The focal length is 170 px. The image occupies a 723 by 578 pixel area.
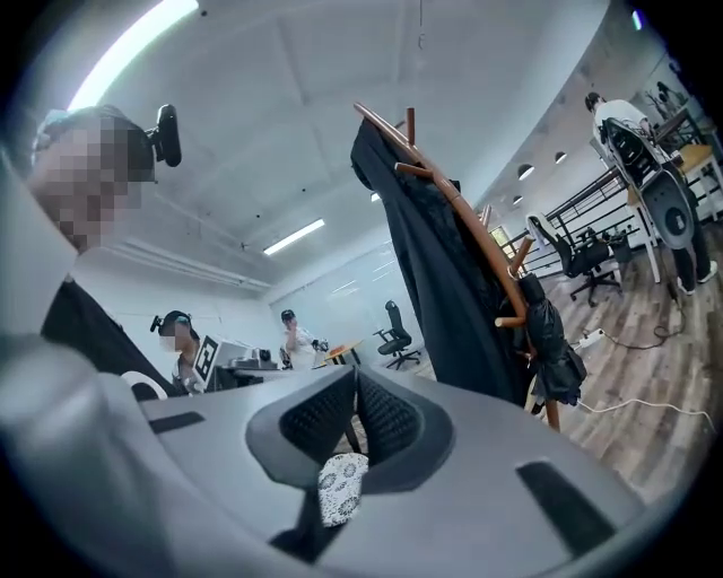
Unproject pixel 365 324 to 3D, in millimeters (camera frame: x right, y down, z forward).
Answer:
(81, 851, 3636)

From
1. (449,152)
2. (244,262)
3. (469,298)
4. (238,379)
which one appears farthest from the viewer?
(244,262)

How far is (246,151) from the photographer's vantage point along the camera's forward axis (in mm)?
1841

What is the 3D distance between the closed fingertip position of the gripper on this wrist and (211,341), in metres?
0.208

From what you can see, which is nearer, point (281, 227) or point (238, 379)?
point (238, 379)

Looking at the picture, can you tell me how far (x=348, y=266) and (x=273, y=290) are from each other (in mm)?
2050

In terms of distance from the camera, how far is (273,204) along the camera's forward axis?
3.068m

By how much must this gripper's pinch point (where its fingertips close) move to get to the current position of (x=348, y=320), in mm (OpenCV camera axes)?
(-285, 712, 3597)

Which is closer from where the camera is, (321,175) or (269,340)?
(321,175)

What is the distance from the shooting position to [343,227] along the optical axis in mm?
4179

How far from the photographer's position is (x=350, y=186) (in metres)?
3.553

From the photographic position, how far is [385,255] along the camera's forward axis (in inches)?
152.51

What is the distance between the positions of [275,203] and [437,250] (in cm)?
366.3

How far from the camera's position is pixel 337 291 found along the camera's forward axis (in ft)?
12.666

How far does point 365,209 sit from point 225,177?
3.091 metres

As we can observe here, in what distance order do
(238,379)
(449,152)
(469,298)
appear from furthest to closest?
(449,152) → (469,298) → (238,379)

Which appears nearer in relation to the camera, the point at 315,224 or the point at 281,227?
the point at 315,224

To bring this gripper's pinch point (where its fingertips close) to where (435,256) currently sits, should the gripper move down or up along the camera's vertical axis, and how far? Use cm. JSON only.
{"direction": "up", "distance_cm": 12.0}

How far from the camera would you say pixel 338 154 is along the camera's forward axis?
2682mm

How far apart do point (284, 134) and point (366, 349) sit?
4.148 meters

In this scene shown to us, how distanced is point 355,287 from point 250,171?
9.895 ft

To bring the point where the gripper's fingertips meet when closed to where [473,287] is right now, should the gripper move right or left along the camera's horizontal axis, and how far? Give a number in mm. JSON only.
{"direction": "right", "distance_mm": 262}

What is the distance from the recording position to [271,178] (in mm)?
2513

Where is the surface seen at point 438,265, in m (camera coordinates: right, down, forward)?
(0.179, -0.046, 0.375)

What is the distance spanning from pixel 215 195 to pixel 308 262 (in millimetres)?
2509

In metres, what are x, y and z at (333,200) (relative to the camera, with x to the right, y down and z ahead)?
(-0.648, -1.981, 3.697)

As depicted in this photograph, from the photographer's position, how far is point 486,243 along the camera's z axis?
31.0cm
